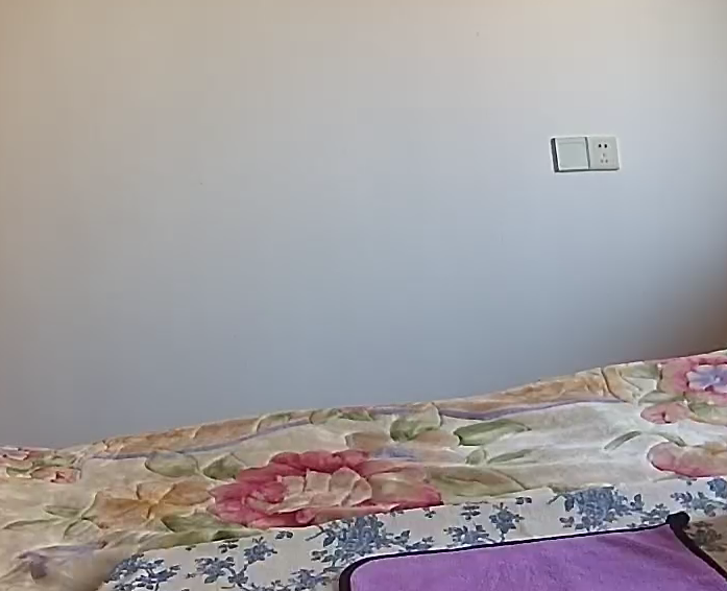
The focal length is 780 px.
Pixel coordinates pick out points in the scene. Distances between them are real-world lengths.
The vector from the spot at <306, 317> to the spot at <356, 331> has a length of 0.12 meters.
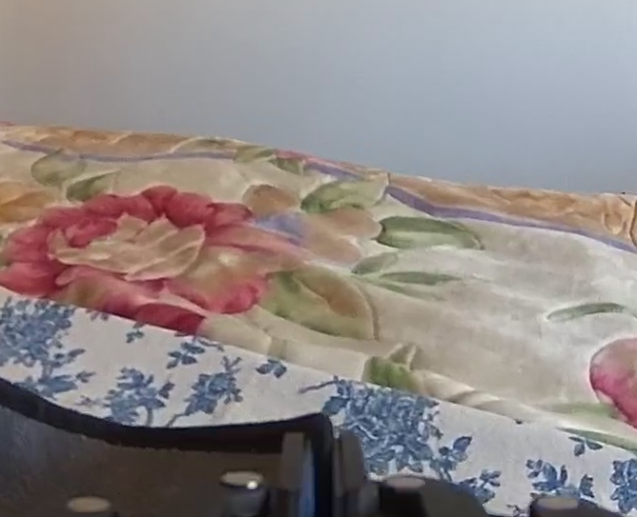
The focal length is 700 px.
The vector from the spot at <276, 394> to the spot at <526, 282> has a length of 0.29 meters.
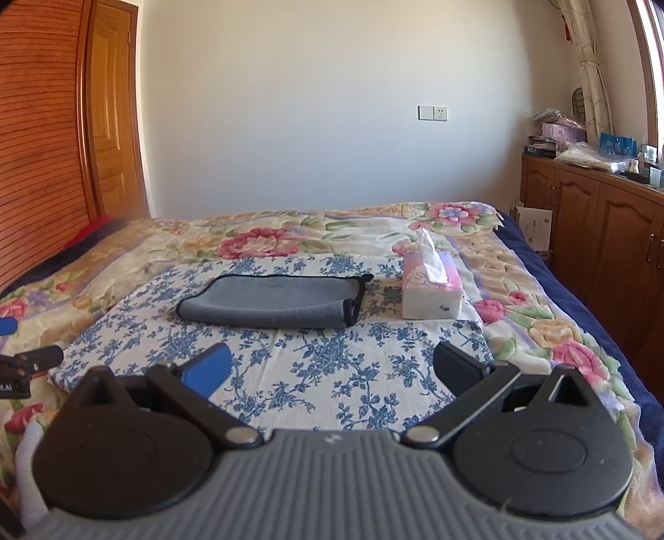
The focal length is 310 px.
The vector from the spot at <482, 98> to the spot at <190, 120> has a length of 1.79 meters.
